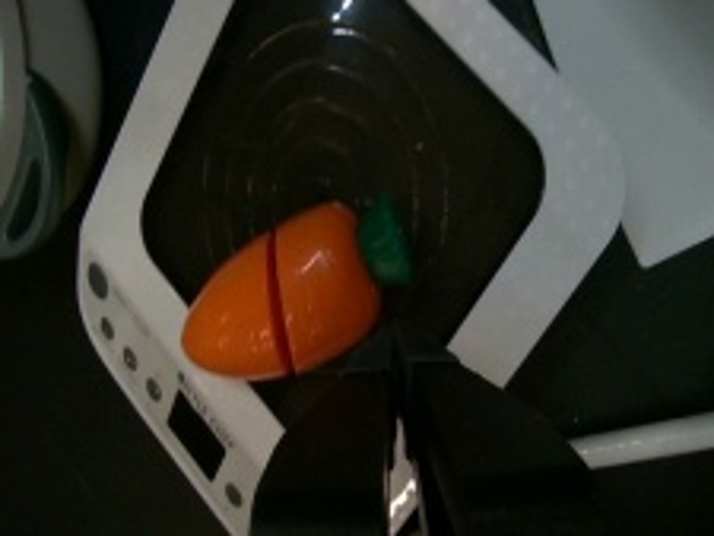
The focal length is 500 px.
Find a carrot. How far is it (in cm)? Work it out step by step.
Position in the image: (290, 299)
Edge pixels: (192, 357), (396, 240)
Apparent size = sqrt((396 - 192)^2 + (357 - 240)^2) = 235 px
Actual size ≈ 8.0 cm
Depth = focal length * actual size / apparent size = 500 * 8.0 / 235 = 17.0 cm
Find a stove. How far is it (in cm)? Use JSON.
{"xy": [188, 103], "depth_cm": 18.6}
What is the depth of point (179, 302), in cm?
19.6
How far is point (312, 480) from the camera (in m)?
0.08
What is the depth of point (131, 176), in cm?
19.5
